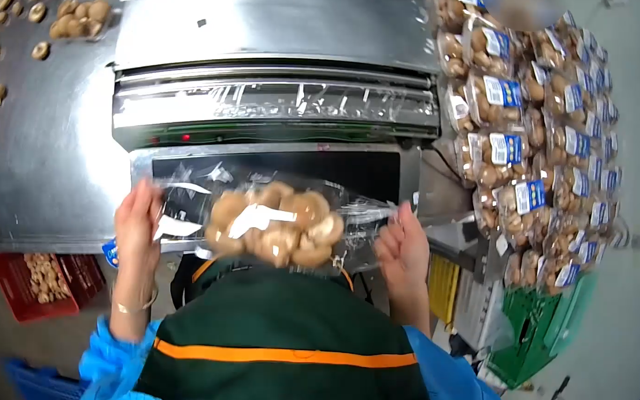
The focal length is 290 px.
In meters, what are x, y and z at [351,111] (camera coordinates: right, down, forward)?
(0.044, -0.120, 0.375)

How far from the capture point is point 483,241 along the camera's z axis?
699 millimetres

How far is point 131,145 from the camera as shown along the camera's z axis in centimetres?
34.2

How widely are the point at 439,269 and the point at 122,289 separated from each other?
1637 millimetres

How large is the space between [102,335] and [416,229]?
0.437 m

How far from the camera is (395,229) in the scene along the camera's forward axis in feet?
1.192

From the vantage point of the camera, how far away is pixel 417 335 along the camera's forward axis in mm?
265

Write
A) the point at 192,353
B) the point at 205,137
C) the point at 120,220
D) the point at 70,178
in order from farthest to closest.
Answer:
the point at 70,178 > the point at 205,137 > the point at 120,220 > the point at 192,353

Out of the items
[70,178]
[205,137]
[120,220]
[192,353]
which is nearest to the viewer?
[192,353]

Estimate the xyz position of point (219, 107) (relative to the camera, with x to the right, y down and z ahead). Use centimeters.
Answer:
(-12.6, -11.8, 33.4)

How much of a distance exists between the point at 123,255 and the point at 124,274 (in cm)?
2.4

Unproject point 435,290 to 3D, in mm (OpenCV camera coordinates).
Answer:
(718, 552, 1586)

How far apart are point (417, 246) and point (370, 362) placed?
7.41 inches

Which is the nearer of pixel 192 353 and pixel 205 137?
pixel 192 353

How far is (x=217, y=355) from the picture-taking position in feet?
0.605

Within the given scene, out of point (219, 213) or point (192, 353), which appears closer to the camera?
point (192, 353)

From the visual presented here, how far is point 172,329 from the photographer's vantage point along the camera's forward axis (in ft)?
0.684

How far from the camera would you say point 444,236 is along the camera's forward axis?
1.116m

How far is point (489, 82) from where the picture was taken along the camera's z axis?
0.525m

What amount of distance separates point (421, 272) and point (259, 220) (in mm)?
215

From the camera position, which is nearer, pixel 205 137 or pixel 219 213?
pixel 219 213

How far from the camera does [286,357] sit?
19.0cm

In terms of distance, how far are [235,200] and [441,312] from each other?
1.599m
